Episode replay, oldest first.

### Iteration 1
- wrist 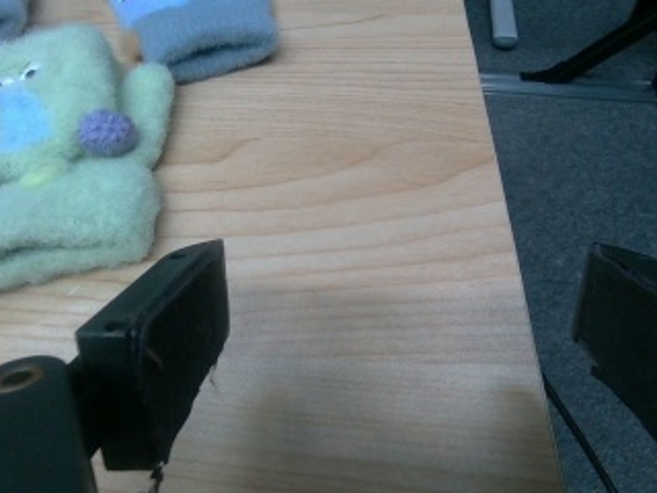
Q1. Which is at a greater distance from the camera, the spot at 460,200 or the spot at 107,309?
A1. spot at 460,200

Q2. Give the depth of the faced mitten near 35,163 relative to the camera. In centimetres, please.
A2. 14.2


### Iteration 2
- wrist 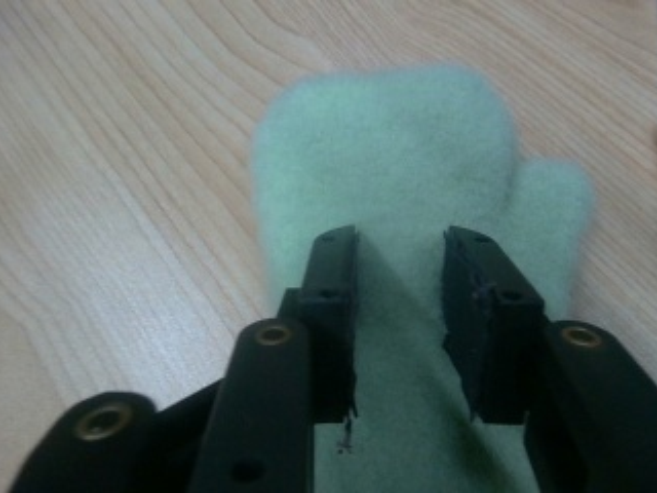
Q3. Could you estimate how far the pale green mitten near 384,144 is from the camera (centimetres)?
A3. 11.6

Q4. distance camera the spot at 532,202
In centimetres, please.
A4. 10.4

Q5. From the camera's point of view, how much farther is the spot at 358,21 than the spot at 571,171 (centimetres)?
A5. 3.1

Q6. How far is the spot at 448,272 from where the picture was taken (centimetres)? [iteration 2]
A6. 9.4


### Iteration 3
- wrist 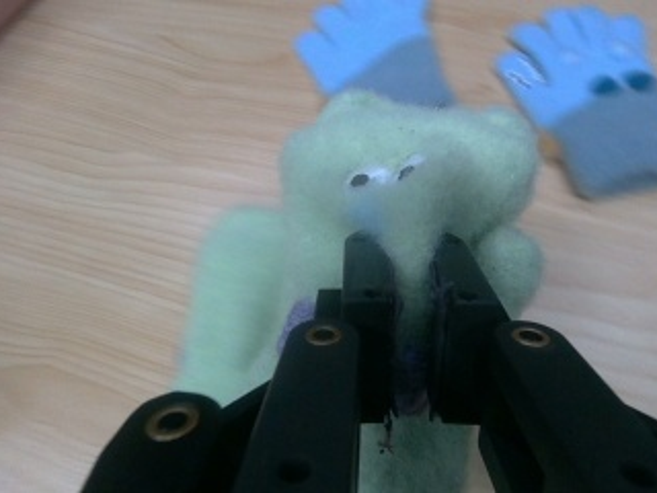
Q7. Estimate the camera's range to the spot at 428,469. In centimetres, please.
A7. 8.1

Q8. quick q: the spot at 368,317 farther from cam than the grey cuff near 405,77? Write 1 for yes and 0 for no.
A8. 0

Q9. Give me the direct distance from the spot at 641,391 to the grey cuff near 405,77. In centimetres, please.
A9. 18.6

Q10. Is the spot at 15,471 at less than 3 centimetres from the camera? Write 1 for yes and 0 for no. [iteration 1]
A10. 0


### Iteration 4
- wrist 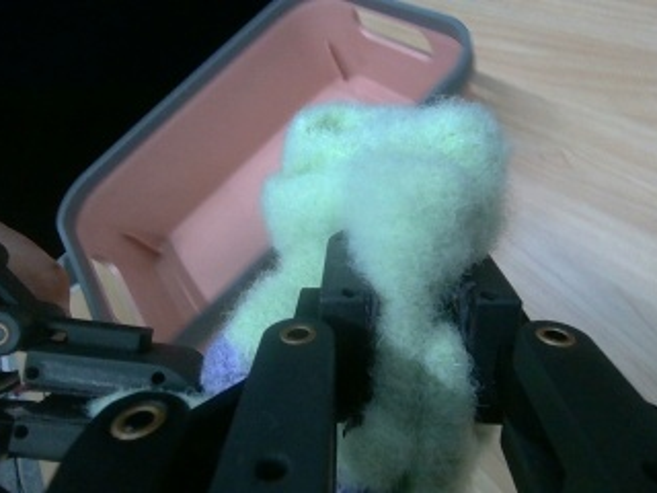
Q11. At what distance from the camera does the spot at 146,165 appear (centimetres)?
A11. 36.3

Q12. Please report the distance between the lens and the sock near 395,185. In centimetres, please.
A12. 7.7

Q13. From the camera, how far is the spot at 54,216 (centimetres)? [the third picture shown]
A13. 25.3

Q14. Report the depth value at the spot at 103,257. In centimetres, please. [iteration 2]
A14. 13.4


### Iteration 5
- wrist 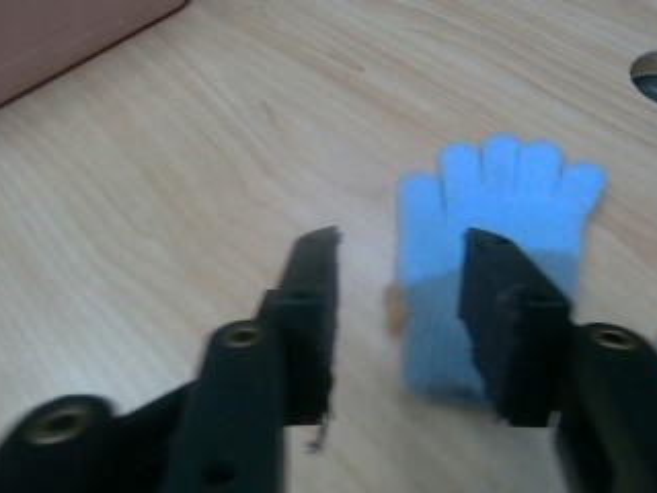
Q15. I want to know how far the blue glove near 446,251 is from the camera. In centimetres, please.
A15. 18.4

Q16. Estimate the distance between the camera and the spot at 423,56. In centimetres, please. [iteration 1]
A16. 20.0

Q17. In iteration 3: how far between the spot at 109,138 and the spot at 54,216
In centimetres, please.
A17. 5.7

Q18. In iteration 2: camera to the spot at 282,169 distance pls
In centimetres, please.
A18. 12.0

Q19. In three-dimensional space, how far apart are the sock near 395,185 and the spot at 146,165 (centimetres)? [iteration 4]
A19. 33.0

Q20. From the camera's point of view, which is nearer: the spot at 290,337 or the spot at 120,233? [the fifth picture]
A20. spot at 290,337

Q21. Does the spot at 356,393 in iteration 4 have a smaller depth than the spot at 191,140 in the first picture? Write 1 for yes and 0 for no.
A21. 1

